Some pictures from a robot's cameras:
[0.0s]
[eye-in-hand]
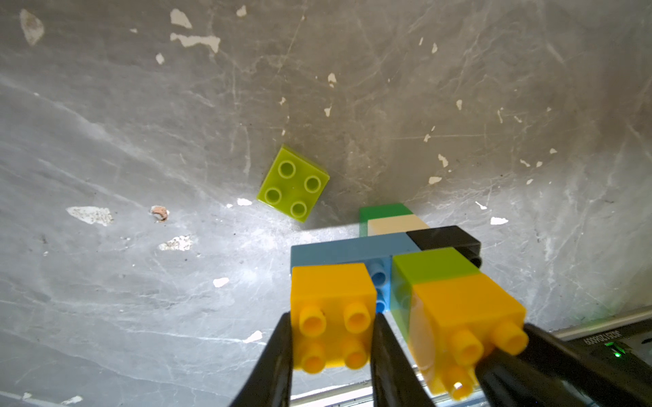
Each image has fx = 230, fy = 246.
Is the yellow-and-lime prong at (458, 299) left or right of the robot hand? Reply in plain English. The answer is right.
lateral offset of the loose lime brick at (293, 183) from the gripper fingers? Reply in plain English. Best guess: 0.8 in to the left.
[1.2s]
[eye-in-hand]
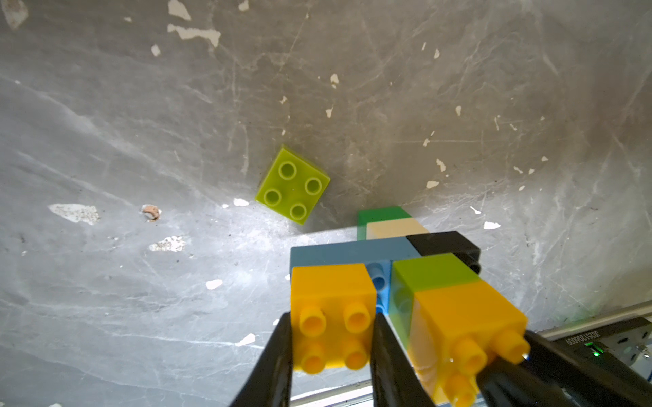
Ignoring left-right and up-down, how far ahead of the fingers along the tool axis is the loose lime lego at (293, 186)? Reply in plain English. About 2.1 in.
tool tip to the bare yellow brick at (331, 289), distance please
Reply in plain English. Around 0.8 in, I'd say.
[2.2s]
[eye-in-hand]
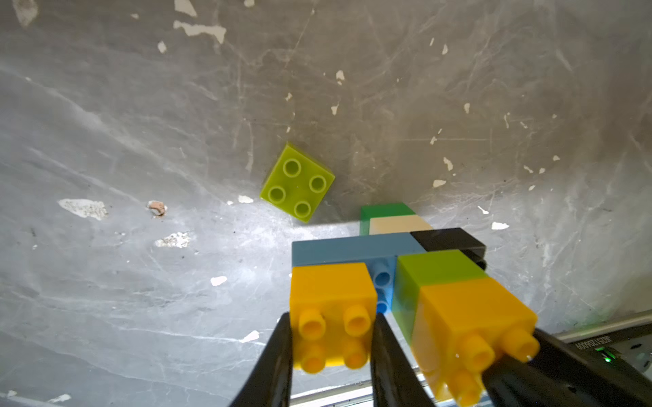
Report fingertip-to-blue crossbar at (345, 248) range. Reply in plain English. About 1.3 in.
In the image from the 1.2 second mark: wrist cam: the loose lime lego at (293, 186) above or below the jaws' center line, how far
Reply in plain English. You need 1.5 in up.
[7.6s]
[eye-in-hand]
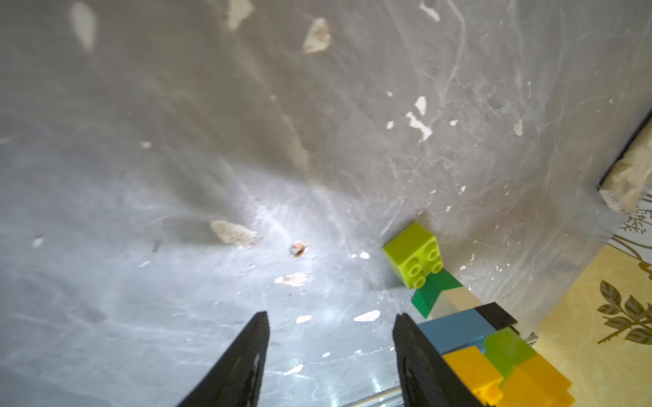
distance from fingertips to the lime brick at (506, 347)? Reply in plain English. Looks like 5.4 in.
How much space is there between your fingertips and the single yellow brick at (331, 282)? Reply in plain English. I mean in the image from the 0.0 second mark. I'd put it at 0.8 in.
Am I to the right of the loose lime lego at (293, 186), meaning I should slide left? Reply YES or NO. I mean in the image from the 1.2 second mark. YES
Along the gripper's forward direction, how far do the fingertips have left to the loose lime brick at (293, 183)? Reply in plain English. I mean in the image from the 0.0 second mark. It's 2.2 in.
